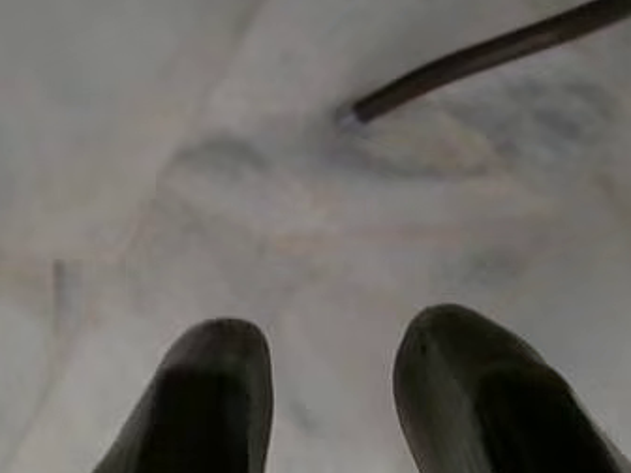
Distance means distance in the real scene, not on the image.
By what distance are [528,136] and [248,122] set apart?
0.254 m

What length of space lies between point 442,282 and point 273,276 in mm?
152

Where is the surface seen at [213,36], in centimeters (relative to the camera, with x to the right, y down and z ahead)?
(-10.1, -19.6, 76.4)

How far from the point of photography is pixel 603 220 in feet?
2.191

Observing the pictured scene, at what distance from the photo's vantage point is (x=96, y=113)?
2.542ft

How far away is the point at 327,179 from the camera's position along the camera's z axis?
27.77 inches

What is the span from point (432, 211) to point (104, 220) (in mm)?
314

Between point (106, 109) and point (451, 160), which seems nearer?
point (451, 160)

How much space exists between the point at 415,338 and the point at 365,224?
0.600 meters

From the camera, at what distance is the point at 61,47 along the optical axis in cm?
80.9

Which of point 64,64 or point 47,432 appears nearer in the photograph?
point 47,432

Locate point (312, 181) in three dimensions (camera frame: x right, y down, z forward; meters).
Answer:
(-0.003, -0.050, 0.707)

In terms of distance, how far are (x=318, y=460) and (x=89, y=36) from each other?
0.492m

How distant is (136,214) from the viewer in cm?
73.5

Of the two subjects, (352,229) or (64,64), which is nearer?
(352,229)

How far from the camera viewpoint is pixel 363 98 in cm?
67.1

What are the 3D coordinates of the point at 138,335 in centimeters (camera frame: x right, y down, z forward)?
(-16.7, 9.3, 71.3)

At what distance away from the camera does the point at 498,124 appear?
0.689m

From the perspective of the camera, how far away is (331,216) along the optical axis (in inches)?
27.55

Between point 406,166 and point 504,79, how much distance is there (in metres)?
0.114

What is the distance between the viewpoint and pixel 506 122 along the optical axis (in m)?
0.689
